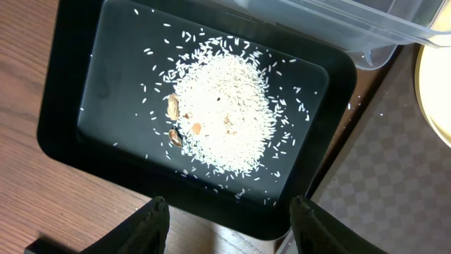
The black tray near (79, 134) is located 24.8 cm from the end effector's fingertips.
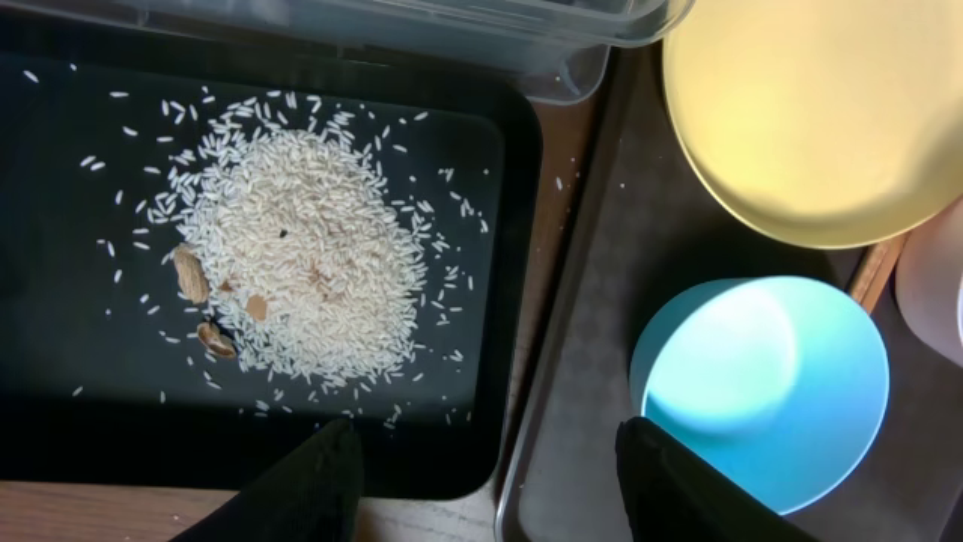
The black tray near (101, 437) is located 24.5 cm from the end effector's fingertips.
